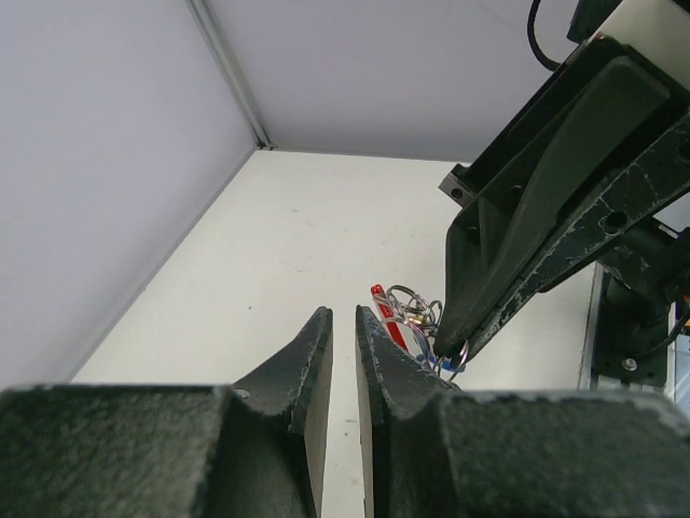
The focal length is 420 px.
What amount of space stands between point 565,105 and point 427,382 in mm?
139

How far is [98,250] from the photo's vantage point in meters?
0.715

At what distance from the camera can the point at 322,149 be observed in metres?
0.963

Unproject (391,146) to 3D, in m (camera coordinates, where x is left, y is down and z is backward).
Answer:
(-0.095, -0.239, -0.862)

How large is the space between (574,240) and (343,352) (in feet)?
1.468

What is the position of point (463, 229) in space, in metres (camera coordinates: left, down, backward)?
(-0.059, -0.017, -0.212)

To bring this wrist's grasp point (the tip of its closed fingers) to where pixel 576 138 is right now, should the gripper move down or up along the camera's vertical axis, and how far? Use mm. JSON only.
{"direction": "up", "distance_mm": 64}

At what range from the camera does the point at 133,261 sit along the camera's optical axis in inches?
30.53

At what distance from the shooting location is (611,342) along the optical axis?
0.484 meters

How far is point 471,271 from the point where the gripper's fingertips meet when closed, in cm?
6.8

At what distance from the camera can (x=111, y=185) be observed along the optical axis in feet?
2.348

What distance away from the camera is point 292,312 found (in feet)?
2.115

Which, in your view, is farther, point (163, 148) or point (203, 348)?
point (163, 148)

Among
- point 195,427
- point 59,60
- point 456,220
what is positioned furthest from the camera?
point 59,60

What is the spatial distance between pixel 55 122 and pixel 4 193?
0.128 metres

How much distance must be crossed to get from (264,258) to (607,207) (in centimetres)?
62.5

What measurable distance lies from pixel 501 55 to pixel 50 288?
78.0cm

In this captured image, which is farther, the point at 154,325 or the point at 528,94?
the point at 154,325

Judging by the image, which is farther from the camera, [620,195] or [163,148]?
[163,148]

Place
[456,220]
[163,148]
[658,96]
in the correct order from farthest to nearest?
[163,148], [456,220], [658,96]

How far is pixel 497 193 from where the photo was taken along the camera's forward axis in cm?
19.5

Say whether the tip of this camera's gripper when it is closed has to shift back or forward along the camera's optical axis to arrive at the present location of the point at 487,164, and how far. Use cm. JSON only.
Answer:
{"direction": "forward", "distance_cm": 5.9}

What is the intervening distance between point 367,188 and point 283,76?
0.299 m

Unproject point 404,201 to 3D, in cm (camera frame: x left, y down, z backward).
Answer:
(-10.3, -10.7, -73.2)

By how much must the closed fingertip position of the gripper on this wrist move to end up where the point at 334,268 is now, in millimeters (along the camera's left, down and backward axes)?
(17, -10, -530)

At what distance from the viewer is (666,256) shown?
1.299ft

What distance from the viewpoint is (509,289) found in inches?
6.32
